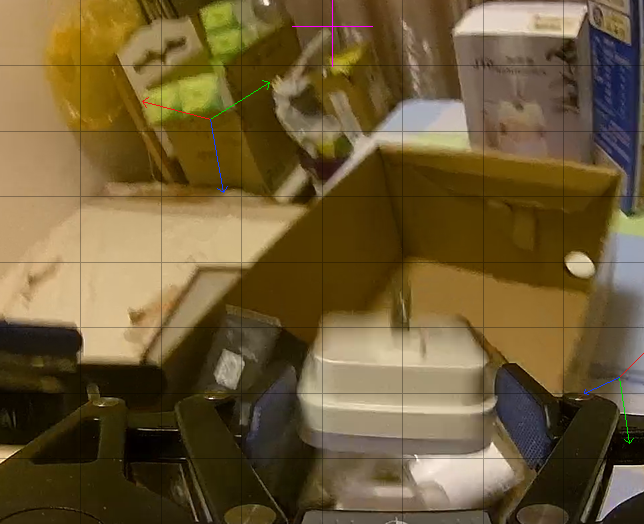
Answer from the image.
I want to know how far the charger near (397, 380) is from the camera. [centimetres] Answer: Close to 12.2 centimetres.
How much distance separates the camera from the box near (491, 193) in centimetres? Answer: Maybe 38.2 centimetres.
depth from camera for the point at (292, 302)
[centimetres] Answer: Depth: 37.7 centimetres.
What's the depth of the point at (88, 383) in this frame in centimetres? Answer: Somewhere near 14.6 centimetres.
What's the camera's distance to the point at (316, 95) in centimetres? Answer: Maybe 121.6 centimetres.
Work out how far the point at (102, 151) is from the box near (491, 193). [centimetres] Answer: roughly 157.9 centimetres
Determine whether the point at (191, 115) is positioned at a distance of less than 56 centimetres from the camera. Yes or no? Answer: No
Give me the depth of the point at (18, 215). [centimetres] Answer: It's about 141.3 centimetres away.
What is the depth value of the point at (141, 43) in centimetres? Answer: Estimated at 134.8 centimetres.
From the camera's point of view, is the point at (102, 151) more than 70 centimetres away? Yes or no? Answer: Yes
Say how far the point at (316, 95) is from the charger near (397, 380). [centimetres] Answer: approx 118.4 centimetres
